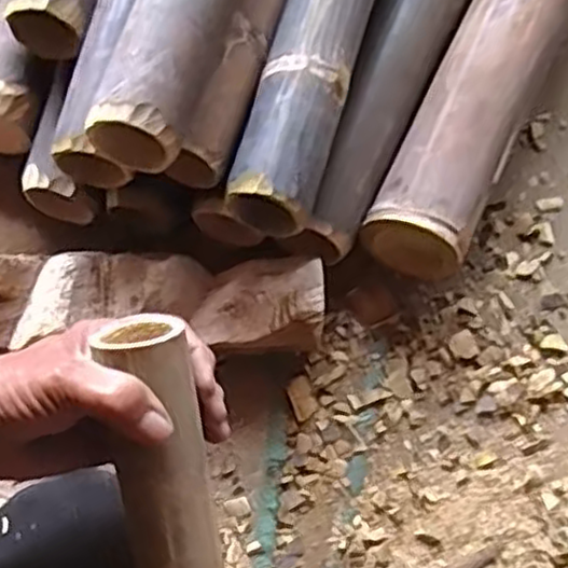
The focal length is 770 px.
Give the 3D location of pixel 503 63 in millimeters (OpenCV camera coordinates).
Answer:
(157, -156, 608)

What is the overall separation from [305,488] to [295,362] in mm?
96

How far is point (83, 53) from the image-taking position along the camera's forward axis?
55.0 cm

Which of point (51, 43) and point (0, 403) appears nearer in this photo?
point (0, 403)

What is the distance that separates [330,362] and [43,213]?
25.5 centimetres

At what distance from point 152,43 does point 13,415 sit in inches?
9.49

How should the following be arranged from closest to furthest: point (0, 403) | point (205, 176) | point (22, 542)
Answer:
1. point (0, 403)
2. point (22, 542)
3. point (205, 176)

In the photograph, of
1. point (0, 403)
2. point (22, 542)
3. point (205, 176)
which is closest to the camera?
point (0, 403)

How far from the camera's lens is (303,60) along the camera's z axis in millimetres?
539

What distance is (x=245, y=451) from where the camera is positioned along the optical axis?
57.0 cm

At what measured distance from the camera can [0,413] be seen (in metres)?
0.385

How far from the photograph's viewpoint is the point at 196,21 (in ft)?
1.675

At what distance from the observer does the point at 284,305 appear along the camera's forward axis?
0.555 meters

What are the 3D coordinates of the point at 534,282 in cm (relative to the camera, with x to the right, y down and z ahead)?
(19.6, 0.3, 63.7)

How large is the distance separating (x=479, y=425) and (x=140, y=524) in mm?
292

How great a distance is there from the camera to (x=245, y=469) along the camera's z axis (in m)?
0.565

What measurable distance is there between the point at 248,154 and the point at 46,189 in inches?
6.27

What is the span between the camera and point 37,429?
39.2 centimetres

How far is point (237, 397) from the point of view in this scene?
58.1 centimetres

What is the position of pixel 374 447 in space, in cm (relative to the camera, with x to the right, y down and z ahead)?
(6.8, 12.6, 58.1)

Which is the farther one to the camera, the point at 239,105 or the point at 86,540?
the point at 239,105

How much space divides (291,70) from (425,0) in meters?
0.164

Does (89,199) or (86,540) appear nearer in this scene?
(86,540)
